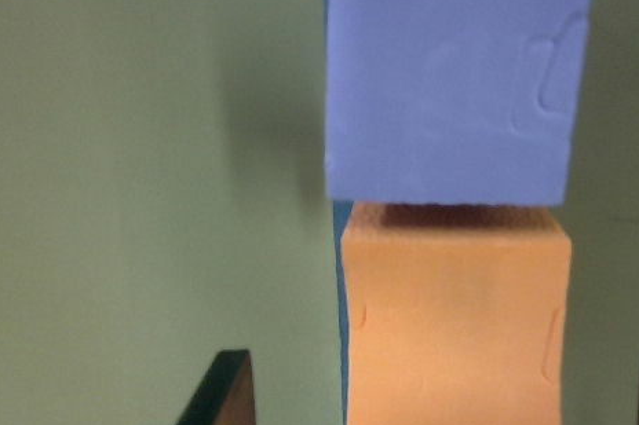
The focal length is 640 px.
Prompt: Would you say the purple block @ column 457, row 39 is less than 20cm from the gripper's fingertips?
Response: yes

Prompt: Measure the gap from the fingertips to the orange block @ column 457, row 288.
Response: 1.9cm

